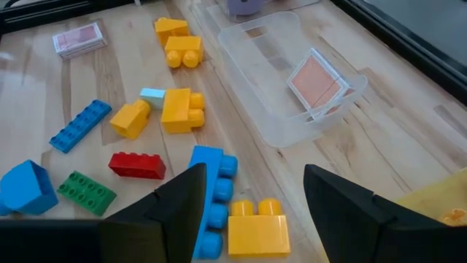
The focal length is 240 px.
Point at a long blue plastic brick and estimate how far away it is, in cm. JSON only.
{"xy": [71, 134], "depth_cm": 35.3}
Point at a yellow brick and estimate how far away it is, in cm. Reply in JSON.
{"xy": [128, 121], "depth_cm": 34.0}
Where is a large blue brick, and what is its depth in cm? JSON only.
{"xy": [28, 197], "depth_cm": 28.0}
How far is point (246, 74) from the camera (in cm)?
42.6
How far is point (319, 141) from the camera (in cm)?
34.1
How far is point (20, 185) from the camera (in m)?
0.289
